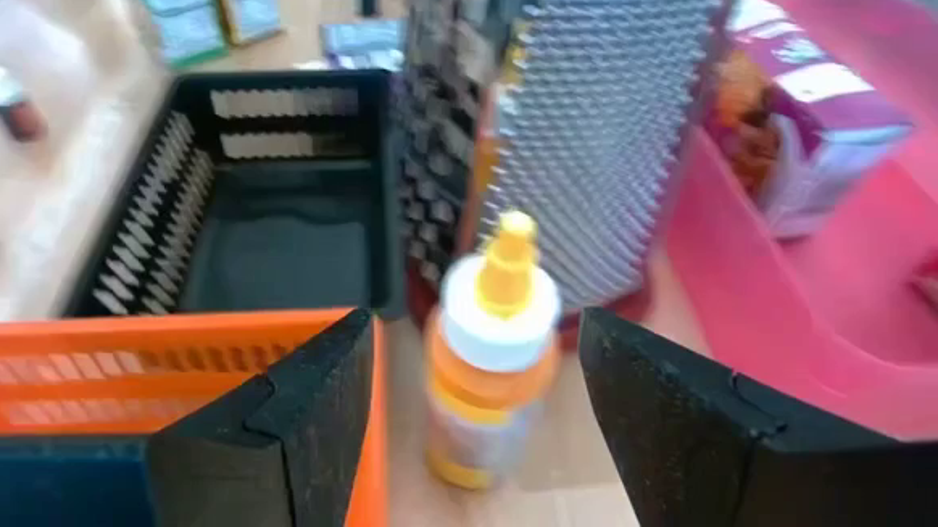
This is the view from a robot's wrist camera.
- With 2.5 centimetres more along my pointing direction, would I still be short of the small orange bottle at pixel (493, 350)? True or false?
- False.
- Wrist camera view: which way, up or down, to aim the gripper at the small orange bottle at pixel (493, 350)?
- Down.
